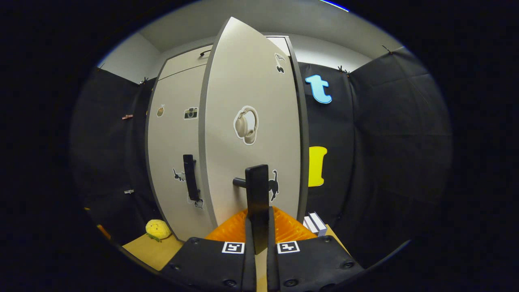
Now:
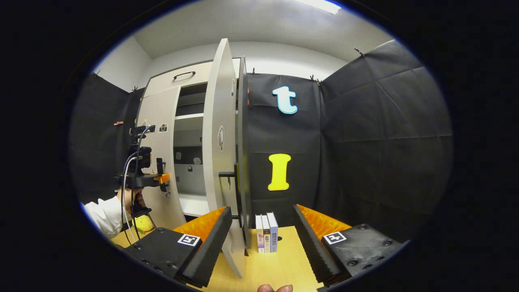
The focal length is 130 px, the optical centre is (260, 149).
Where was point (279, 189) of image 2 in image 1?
[315, 185]
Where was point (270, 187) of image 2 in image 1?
[308, 183]
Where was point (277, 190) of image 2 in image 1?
[313, 187]
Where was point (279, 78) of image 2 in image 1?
[309, 66]
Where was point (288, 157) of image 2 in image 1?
[325, 150]
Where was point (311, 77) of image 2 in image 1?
[339, 67]
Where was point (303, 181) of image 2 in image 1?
[336, 176]
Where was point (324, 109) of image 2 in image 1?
[356, 100]
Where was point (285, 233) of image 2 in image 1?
hidden
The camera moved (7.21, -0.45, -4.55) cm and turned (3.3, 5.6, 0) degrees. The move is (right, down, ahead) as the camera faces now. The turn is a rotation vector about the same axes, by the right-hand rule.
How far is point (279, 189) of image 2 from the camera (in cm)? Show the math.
Match in image 1: (315, 185)
Lens distortion: too large to triangulate
Depth ≈ 44.1 cm
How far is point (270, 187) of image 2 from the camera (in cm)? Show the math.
Match in image 1: (308, 183)
Lens distortion: too large to triangulate
Depth ≈ 43.7 cm
